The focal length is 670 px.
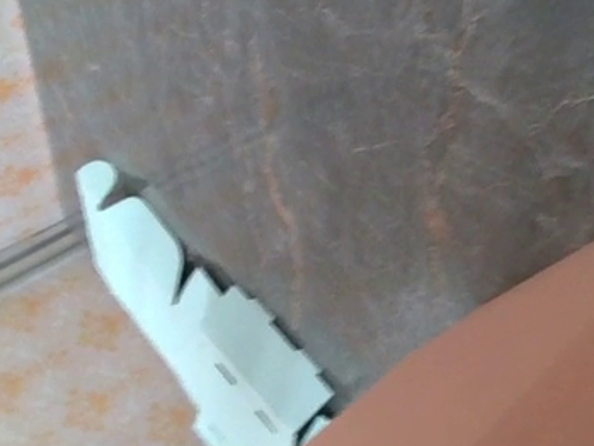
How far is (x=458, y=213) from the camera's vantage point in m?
0.232

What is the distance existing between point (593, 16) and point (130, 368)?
2.443 ft

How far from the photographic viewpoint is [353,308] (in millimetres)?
335

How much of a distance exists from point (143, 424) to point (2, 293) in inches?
8.91

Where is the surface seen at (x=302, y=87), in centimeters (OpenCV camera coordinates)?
(0.3, -5.4, 27.4)

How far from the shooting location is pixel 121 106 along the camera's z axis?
1.489 feet

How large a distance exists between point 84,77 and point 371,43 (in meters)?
0.310

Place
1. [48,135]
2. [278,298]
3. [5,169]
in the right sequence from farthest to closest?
[5,169], [48,135], [278,298]

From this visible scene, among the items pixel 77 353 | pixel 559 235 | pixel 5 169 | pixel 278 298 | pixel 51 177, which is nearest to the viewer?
pixel 559 235

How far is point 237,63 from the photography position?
12.02 inches

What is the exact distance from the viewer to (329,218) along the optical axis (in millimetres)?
309

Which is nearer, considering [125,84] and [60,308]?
[125,84]

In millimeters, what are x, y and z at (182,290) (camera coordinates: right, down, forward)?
(-85, 52, 515)

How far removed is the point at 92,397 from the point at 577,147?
0.722 metres

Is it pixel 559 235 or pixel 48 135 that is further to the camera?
pixel 48 135

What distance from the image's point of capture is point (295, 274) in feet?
1.214

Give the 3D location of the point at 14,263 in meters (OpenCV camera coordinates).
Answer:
(-0.328, 0.049, 0.821)

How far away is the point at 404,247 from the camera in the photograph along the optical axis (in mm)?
270

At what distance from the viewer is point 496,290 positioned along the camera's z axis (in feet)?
0.775

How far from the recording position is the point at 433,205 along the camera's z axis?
9.53 inches

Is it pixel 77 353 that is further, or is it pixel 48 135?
pixel 77 353

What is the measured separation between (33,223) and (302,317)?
0.516m

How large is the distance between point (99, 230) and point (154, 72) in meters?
0.232
